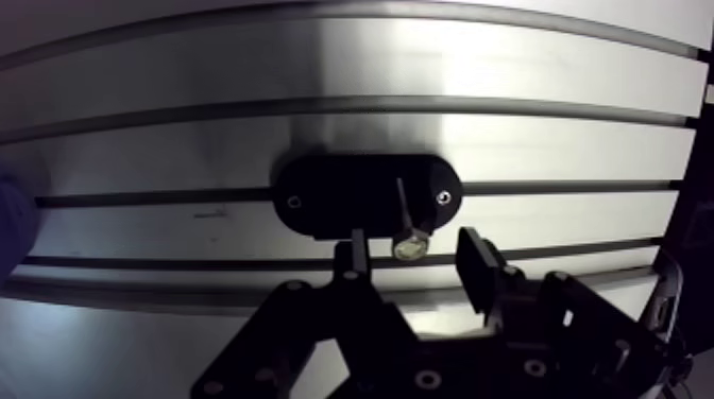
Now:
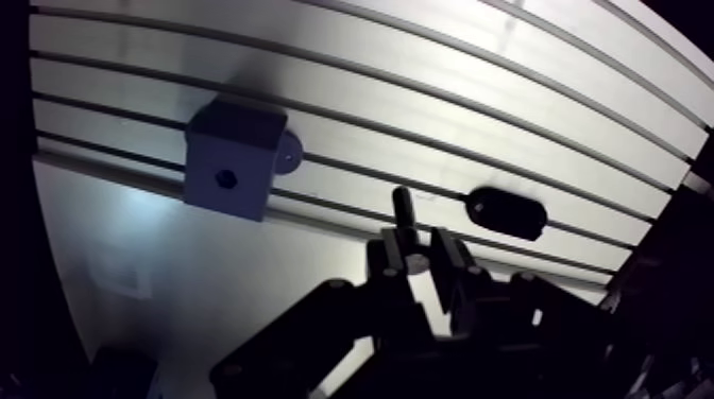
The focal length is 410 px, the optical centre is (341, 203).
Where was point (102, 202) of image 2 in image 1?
out of view
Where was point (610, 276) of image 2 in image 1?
[655, 247]
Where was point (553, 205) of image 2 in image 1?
[468, 150]
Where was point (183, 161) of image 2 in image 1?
out of view
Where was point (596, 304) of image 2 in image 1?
[644, 301]
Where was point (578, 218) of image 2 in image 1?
[541, 159]
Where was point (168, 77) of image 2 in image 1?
out of view
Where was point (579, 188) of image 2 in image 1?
[509, 96]
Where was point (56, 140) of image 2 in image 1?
out of view
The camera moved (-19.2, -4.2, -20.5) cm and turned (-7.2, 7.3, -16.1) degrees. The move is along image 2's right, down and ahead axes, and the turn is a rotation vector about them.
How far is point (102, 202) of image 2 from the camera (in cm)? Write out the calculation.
Same point in image 1: out of view, so can't triangulate
Depth by eye: about 42.1 cm
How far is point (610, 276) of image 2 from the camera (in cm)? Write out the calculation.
Same point in image 1: (655, 247)
Lens distortion: too large to triangulate
Depth by eye: about 49.8 cm
